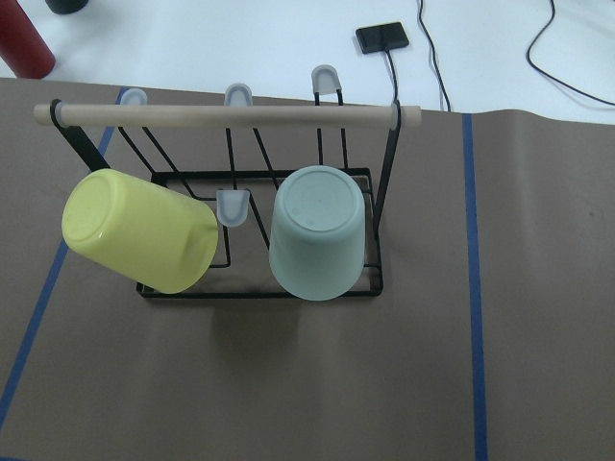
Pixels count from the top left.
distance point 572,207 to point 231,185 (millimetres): 349
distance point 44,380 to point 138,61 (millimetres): 497
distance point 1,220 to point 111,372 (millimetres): 209
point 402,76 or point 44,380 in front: point 44,380
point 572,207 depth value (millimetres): 450
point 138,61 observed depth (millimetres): 691
